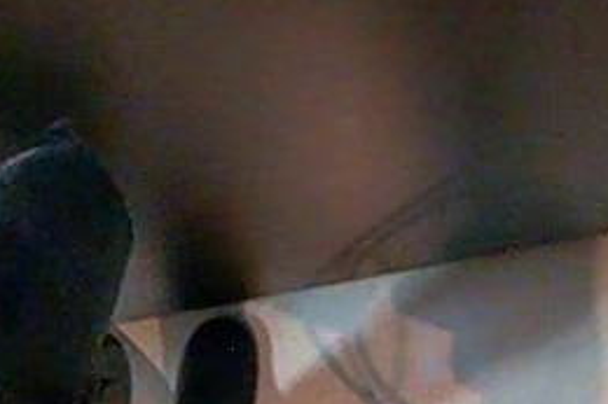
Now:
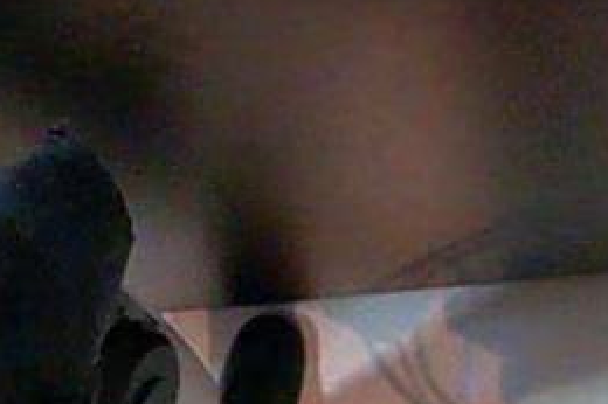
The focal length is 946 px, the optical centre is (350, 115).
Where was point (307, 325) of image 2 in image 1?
[257, 324]
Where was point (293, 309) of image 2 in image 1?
[242, 309]
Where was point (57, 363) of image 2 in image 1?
on the gripper
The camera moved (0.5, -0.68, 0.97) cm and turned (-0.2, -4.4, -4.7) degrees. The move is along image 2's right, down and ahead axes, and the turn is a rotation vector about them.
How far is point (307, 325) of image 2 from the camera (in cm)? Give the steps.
Same point in image 1: (257, 324)
Lens distortion: small
Without the rotation = (257, 324) rotated by (0.2, 4.4, 4.7) degrees = (313, 314)
Parallax in y = 314 - 325 = -11 px
Pixels from centre = 314 - 115 = 199 px
Depth = (focal length * move down - pixels from centre * move ahead) / parallax = (946 * (-0.68) - 199 * 0.97) / (-11) = (-643.28 - 193.03) / (-11) = -836.31 / (-11) = 76.0 cm
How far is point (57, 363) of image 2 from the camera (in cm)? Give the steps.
Same point in image 1: it moves with the camera, so can't triangulate
Depth ≈ 8.1 cm
